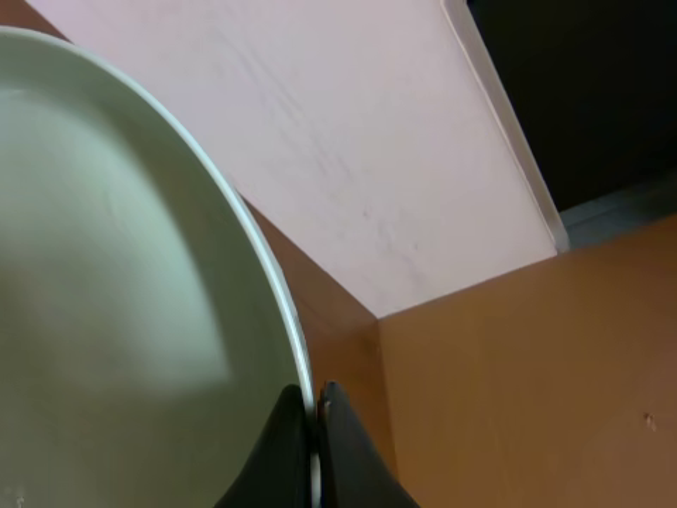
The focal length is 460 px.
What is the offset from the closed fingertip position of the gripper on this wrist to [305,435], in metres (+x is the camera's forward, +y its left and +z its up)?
(-0.021, -0.003, 0.005)

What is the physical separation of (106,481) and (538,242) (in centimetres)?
82.5

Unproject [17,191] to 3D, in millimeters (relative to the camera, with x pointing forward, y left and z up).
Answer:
(110, 82, 16)

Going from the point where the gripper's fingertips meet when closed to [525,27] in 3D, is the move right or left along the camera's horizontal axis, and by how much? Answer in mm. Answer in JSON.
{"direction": "right", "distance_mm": 244}

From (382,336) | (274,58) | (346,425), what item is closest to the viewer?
(346,425)

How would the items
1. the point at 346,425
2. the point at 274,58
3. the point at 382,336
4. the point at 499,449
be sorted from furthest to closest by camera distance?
the point at 382,336, the point at 499,449, the point at 274,58, the point at 346,425

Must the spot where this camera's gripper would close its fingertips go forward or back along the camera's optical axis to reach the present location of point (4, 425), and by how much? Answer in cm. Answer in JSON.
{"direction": "forward", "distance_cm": 3.0}

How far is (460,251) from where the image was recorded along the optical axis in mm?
833

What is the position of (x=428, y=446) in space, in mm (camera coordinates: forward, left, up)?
(780, -148, -323)

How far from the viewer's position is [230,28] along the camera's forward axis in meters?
0.481

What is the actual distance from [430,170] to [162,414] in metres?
0.611

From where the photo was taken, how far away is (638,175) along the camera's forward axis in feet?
2.639

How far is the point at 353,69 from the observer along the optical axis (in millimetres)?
536

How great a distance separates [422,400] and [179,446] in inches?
30.50

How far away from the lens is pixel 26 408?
4.84 inches

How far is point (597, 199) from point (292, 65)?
60.5 centimetres

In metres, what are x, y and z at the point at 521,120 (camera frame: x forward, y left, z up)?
(0.697, -0.268, 0.197)

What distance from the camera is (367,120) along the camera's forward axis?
594 millimetres

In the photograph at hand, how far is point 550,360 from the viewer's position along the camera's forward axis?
768 mm

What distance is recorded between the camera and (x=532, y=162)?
0.690m

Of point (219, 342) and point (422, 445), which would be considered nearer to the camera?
point (219, 342)

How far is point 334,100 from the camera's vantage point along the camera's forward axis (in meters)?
0.565

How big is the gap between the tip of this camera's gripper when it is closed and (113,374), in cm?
5.4

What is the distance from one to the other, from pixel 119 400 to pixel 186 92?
492 mm

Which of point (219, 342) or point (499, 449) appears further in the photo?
point (499, 449)

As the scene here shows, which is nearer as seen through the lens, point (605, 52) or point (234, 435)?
point (234, 435)

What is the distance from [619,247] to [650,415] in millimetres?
288
